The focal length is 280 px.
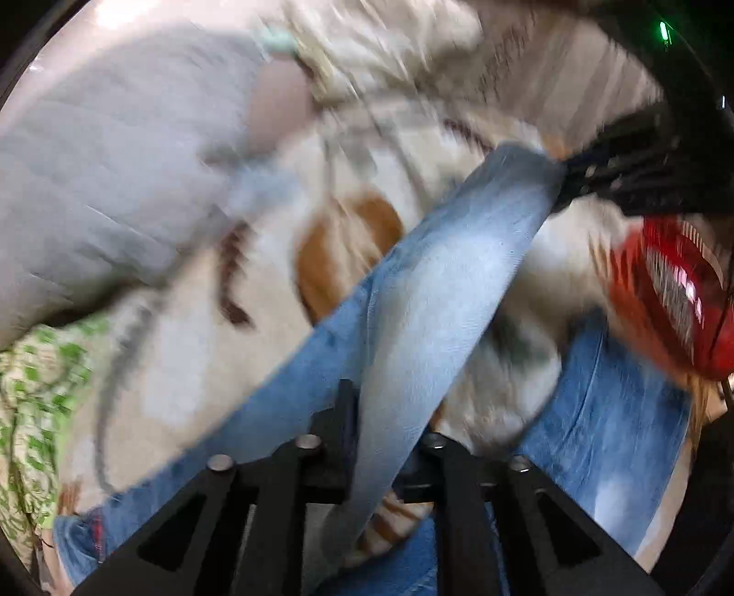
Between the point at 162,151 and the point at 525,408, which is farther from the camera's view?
the point at 162,151

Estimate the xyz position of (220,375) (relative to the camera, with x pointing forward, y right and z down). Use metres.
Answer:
(0.194, -0.111, 0.046)

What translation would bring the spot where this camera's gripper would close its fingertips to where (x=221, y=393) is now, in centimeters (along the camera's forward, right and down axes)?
(5.7, -10.8, 2.4)

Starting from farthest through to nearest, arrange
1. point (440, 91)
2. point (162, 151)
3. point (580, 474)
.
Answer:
point (440, 91) > point (162, 151) > point (580, 474)

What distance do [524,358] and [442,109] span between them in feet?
1.419

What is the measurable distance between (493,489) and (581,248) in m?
0.269

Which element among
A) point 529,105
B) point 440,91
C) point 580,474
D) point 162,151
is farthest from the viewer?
point 440,91

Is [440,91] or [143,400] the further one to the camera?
[440,91]

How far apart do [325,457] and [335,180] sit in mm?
292

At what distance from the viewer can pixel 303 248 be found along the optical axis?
0.245 m

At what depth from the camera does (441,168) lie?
0.289 m

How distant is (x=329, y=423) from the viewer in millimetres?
90

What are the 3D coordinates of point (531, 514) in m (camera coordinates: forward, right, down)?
(0.044, 0.038, 0.046)

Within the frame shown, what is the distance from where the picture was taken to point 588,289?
7.76 inches

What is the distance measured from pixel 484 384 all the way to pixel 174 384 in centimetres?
23.3

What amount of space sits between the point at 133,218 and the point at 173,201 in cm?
4.3

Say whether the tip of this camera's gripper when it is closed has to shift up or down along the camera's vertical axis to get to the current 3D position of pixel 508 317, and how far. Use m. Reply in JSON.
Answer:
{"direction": "up", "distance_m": 0.034}

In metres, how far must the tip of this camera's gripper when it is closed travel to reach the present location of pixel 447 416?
0.066

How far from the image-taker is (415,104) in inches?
15.35

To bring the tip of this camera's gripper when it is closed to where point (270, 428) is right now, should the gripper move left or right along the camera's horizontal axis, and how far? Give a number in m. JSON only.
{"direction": "left", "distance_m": 0.059}

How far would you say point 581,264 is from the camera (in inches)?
8.31

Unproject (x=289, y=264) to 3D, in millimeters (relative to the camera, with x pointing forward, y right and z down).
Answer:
(238, -66, -44)

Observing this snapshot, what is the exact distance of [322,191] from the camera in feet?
0.927

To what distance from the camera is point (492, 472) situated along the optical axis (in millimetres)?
66

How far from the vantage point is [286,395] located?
170mm

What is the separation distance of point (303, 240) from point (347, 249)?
44 mm

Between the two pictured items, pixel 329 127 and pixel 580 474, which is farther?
pixel 329 127
